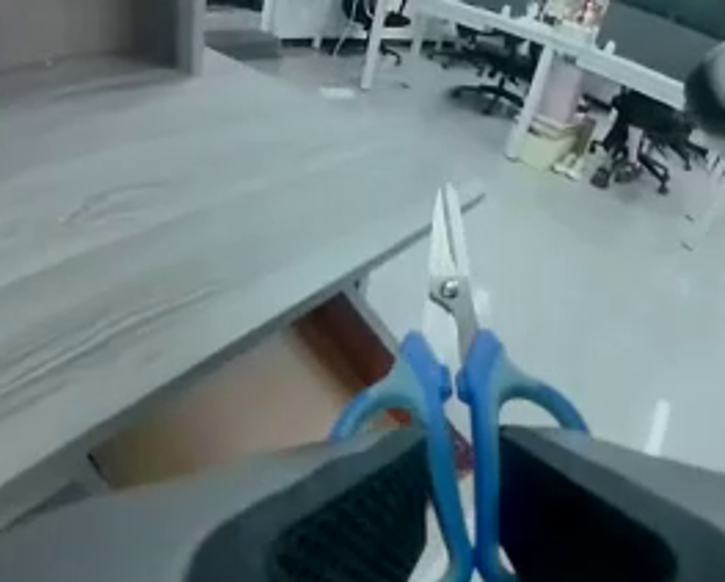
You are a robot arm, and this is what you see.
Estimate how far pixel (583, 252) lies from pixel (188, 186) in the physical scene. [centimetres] About 146.8 cm.
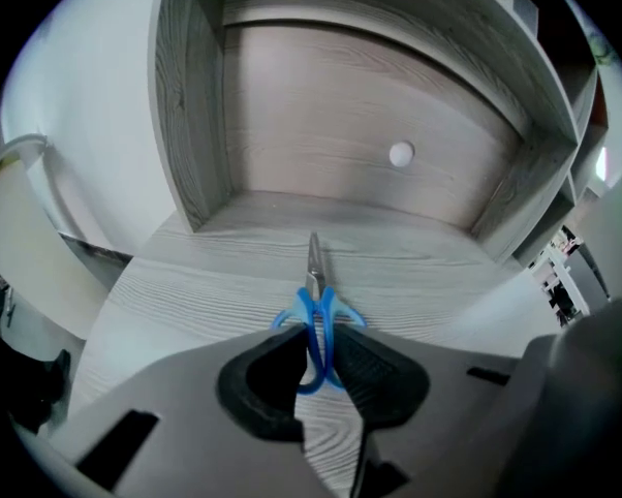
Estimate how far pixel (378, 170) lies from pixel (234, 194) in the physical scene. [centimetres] About 26.0 cm.
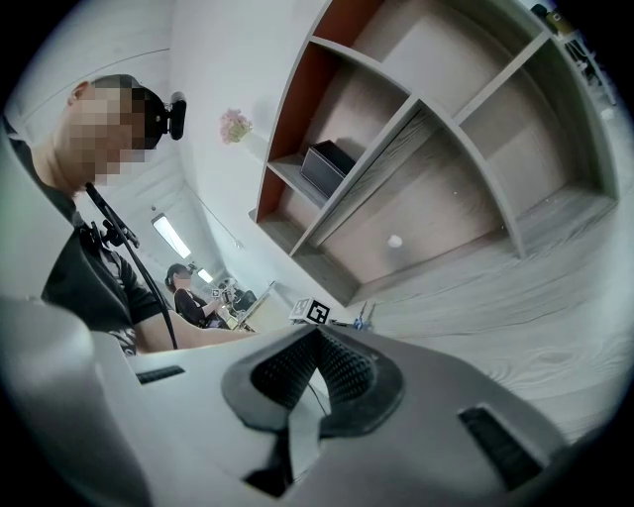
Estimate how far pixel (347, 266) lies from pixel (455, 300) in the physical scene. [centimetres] About 39.0 cm.
